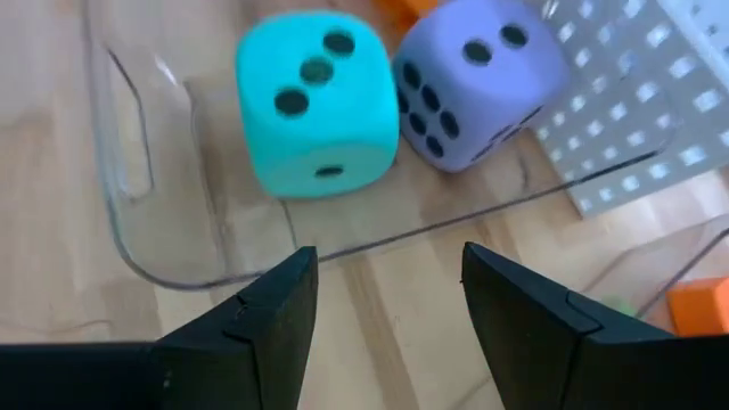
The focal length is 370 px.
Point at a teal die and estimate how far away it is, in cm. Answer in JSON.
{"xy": [317, 95], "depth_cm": 18.5}
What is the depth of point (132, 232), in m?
0.23
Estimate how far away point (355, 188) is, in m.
0.24
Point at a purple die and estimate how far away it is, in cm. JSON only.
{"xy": [482, 68], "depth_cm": 20.1}
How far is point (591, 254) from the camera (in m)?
0.27
